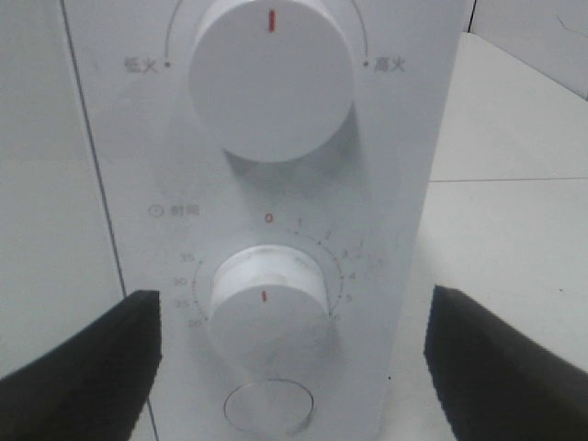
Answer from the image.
[request] In gripper coordinates, how is the timer dial at (267, 299) offset from the fingertips in m? Format: JSON Positive means right and up and forward.
[reply] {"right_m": -0.007, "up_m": 0.000, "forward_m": 0.010}
[request] In gripper coordinates, how is the power dial at (271, 77) offset from the fingertips in m? Format: JSON Count right and up and forward as positive.
[reply] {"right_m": -0.005, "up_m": 0.062, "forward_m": -0.001}
[request] In gripper coordinates, how is the round button at (269, 410) offset from the fingertips in m? Format: JSON Positive means right and up and forward.
[reply] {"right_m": -0.009, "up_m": -0.069, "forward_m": 0.040}
